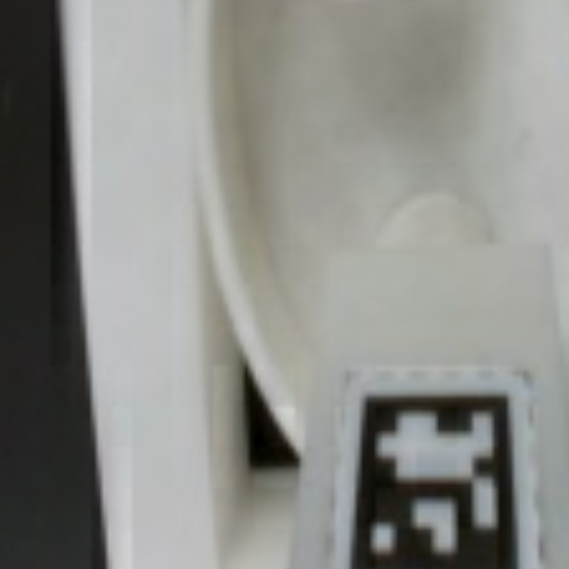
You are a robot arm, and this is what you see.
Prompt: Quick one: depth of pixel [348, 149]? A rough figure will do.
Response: Along the camera's viewing axis, pixel [348, 149] is 159 millimetres out.

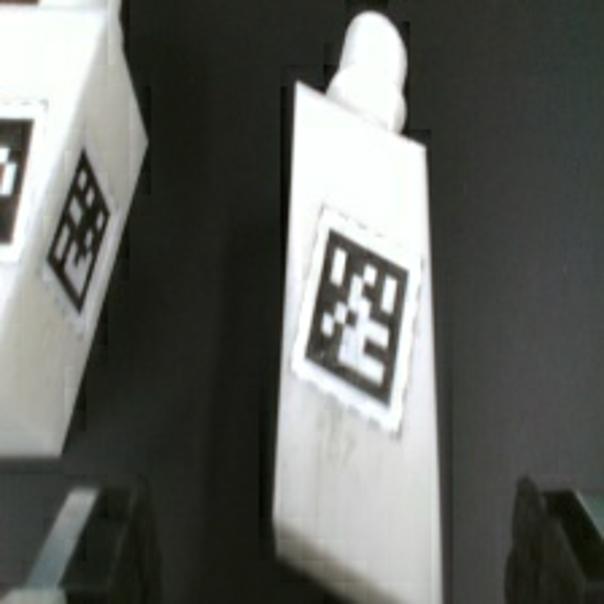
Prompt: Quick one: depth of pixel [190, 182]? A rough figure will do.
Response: Along the camera's viewing axis, pixel [190, 182] is 145 millimetres out.

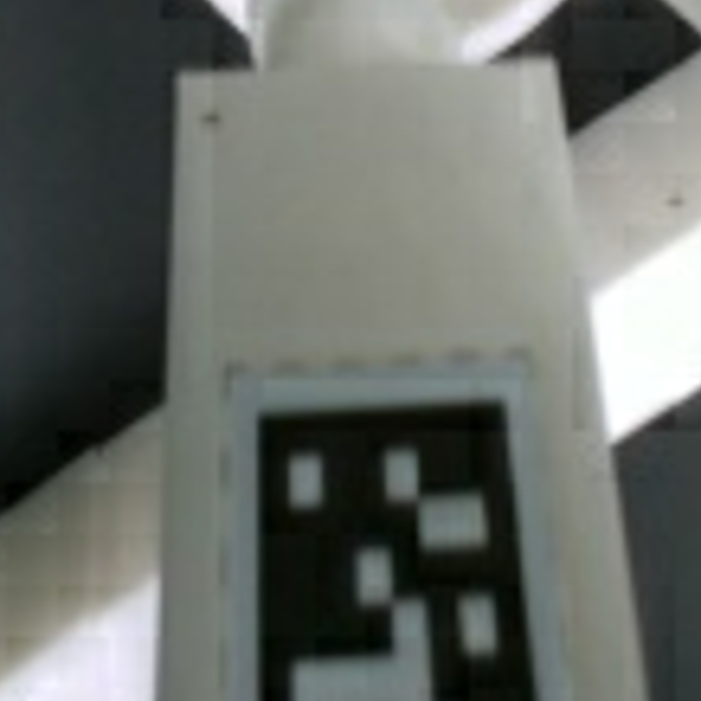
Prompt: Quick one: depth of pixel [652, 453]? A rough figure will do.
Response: Along the camera's viewing axis, pixel [652, 453] is 234 millimetres out.

